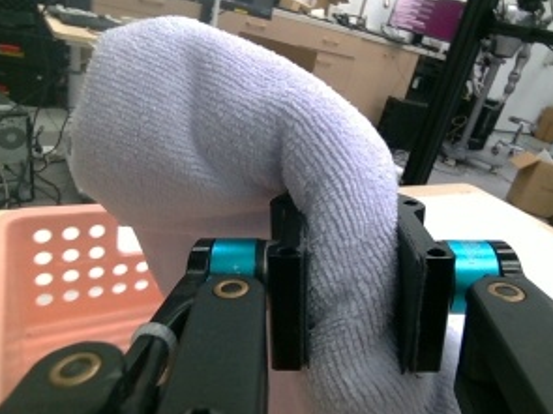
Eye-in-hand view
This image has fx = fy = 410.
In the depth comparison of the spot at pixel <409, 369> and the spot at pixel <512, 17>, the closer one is the spot at pixel <409, 369>.
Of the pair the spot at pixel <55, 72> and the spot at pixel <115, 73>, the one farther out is the spot at pixel <55, 72>.
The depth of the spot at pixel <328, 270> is 83 mm.
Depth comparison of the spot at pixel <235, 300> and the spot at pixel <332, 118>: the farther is the spot at pixel <332, 118>.
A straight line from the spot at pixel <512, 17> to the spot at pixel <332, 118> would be 1571 mm long.
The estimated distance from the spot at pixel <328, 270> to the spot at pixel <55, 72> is 2748 mm.
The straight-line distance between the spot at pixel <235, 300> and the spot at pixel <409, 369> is 39 mm.
